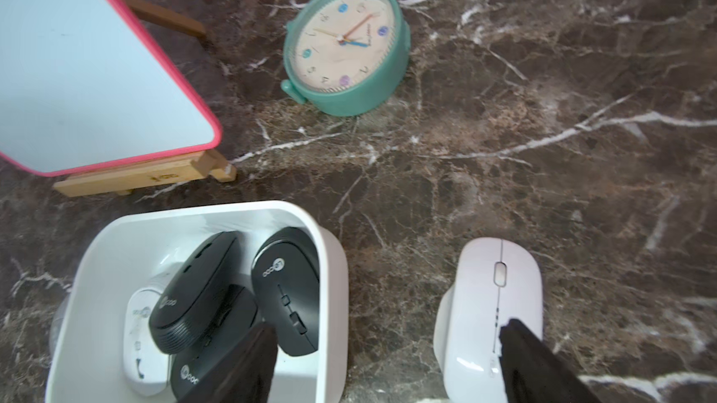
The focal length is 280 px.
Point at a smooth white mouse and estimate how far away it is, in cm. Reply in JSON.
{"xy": [493, 294], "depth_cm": 18.8}
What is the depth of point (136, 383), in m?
0.257
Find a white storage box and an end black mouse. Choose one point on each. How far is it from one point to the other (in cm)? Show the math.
White storage box: pixel (91, 399), depth ≈ 23.4 cm
End black mouse: pixel (183, 313), depth ≈ 22.0 cm
Gap across the image ≈ 11.3 cm
Depth gap = 23.4 − 22.0 = 1.4 cm
Straight-line distance = √(gap across the image² + depth gap²) = √(11.3² + 1.4²) = 11.4 cm
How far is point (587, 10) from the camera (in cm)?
25.0
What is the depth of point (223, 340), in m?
0.233
